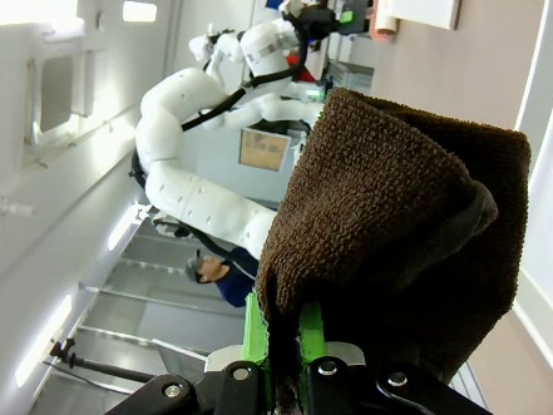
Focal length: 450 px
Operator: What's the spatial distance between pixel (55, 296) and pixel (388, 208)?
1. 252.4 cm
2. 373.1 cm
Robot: 2
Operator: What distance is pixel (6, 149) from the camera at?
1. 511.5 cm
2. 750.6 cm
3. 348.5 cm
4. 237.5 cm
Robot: 4
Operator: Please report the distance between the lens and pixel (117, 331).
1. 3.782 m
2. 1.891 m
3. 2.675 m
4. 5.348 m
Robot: 1
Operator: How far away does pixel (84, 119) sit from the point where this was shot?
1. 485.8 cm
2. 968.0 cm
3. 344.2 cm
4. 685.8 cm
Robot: 3
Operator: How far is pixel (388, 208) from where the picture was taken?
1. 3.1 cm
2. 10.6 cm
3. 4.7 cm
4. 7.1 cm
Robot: 2
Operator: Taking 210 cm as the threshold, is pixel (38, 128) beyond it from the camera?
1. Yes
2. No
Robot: 1
